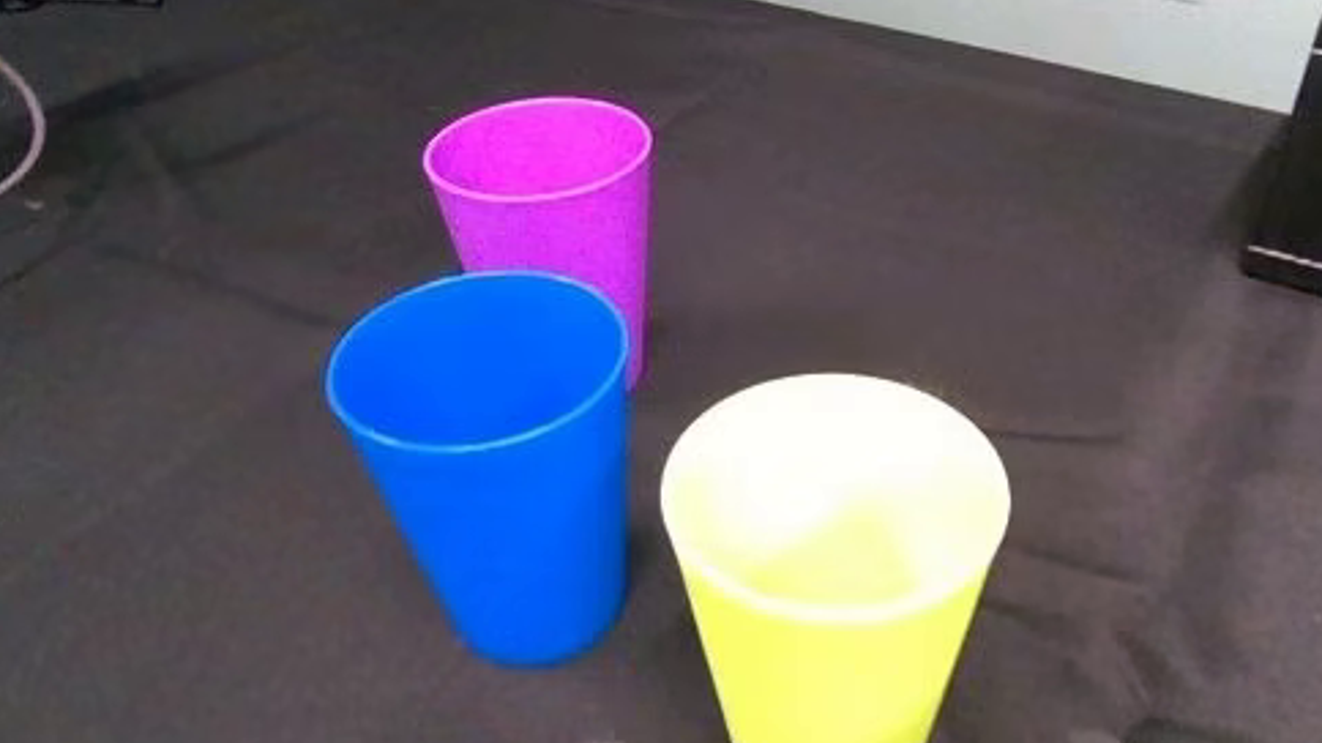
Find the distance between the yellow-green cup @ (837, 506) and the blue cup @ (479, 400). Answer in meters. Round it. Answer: 0.10
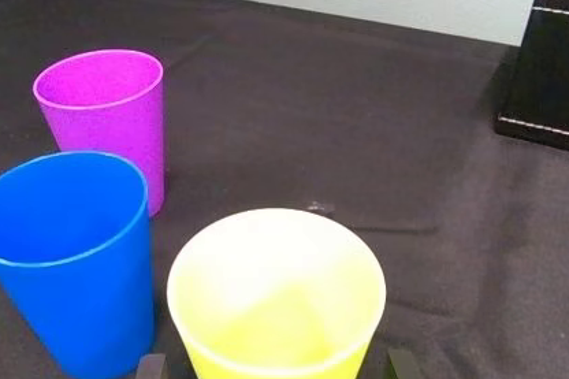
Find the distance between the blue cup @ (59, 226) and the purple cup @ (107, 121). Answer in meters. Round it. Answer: 0.05
